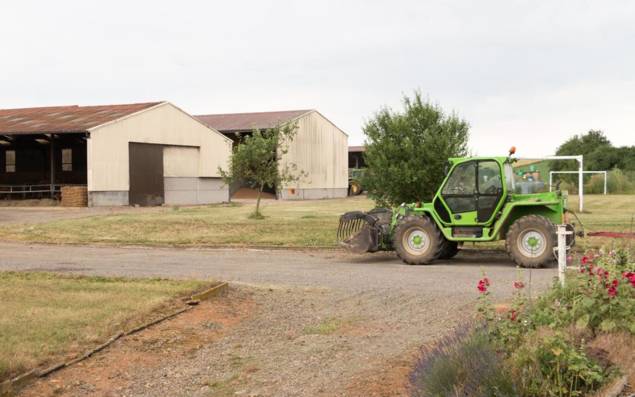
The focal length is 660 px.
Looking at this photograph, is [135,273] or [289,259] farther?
[289,259]

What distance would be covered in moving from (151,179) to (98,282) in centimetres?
2792

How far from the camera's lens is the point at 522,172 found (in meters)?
15.6

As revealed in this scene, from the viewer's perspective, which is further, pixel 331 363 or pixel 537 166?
pixel 537 166

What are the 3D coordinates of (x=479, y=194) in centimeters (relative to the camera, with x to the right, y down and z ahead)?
(343, -9, 1395)

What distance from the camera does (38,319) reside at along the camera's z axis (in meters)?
8.23

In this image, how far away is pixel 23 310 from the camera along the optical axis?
8.68m

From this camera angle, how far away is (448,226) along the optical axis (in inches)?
563

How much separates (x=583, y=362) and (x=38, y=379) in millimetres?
5034

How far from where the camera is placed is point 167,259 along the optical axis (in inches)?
630

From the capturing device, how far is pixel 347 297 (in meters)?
10.4

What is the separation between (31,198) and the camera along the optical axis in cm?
4166

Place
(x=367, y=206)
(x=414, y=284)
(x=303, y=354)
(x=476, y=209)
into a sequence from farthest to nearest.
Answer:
1. (x=367, y=206)
2. (x=476, y=209)
3. (x=414, y=284)
4. (x=303, y=354)

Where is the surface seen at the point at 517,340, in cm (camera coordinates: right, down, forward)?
(172, 122, 567)

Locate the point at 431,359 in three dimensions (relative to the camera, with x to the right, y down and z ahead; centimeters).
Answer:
(97, 138, 563)

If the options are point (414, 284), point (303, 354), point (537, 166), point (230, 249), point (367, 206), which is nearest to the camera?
point (303, 354)

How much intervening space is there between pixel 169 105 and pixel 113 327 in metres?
32.8

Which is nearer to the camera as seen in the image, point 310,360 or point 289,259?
point 310,360

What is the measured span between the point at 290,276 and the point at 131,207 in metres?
25.0

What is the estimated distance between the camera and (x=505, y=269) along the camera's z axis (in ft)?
44.6

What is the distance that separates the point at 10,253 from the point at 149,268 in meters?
5.46

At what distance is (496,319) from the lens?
6.09 metres

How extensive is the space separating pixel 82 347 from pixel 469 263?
32.0ft
